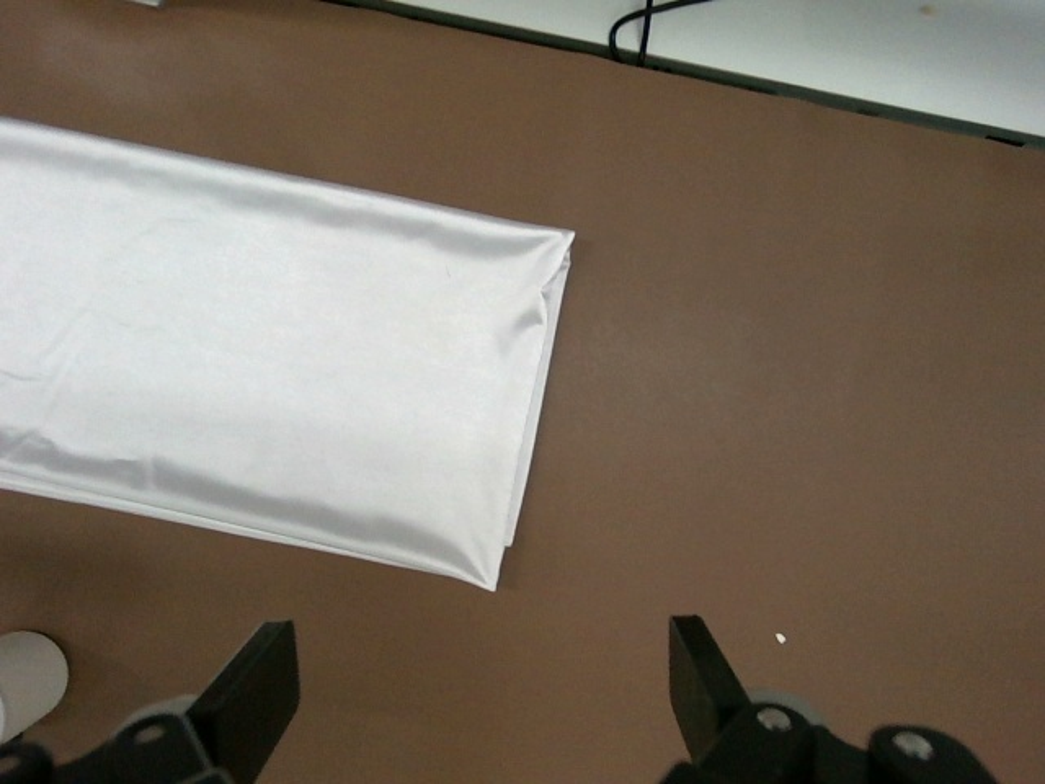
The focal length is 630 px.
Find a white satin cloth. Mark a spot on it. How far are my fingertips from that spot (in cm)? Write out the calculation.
Where the fingertips would meet: at (484, 624), depth ≈ 16.4 cm
White satin cloth: at (249, 351), depth ≈ 61.3 cm
Ahead = object depth - fingertip depth = 61.3 - 16.4 = 44.9 cm
Right of the fingertips ≈ -25.9 cm
Down from the fingertips ≈ -10.1 cm
Straight-line distance = √(ahead² + right² + down²) = √(44.9² + (-25.9)² + (-10.1)²) = 52.8 cm
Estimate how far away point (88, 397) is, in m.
0.610
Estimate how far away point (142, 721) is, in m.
0.104
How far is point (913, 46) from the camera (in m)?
0.610
